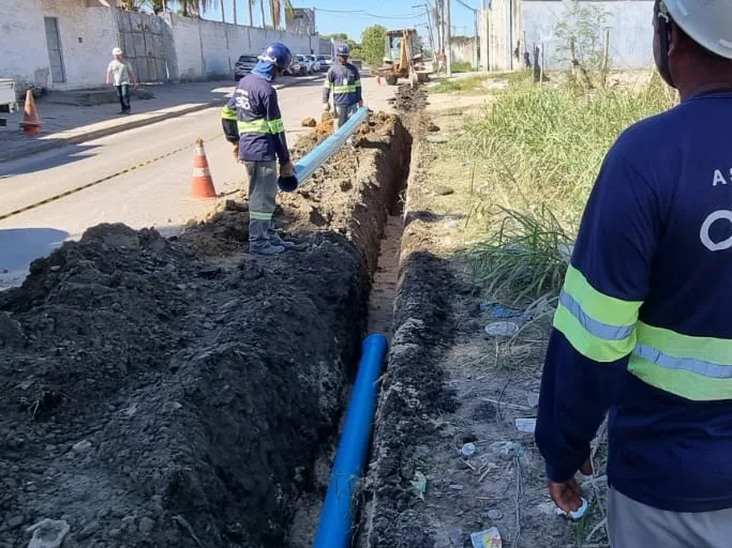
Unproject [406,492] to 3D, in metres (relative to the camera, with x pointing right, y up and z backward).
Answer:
(0.16, -0.78, -2.89)

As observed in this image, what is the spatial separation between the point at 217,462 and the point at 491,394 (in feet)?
3.80

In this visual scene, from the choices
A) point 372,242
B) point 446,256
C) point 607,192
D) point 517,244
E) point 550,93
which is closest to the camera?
point 607,192

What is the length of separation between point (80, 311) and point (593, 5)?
59.3 ft

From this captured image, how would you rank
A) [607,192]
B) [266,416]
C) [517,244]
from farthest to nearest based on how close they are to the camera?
[517,244], [266,416], [607,192]

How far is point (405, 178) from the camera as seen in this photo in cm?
1167

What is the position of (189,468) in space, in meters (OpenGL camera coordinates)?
(-0.63, -0.71, -3.12)

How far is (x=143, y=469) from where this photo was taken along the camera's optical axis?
3.10 meters

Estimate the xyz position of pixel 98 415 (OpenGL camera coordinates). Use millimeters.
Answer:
(-1099, -589, -3625)

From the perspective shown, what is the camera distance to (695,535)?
4.41ft

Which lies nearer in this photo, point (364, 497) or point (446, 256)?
point (364, 497)

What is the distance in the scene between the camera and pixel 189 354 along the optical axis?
13.5 ft

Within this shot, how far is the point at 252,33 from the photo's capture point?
40818 mm

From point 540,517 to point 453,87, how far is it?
78.0 feet

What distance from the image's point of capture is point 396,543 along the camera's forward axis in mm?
2638

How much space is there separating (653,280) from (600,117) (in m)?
6.99

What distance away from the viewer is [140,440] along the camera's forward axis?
3286 millimetres

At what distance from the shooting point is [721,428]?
4.27 feet

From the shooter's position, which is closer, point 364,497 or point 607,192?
point 607,192

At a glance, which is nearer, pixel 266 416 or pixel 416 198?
pixel 266 416

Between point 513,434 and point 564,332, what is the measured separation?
1.87m

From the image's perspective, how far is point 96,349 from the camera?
4052 mm

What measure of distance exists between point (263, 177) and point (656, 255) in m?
5.08
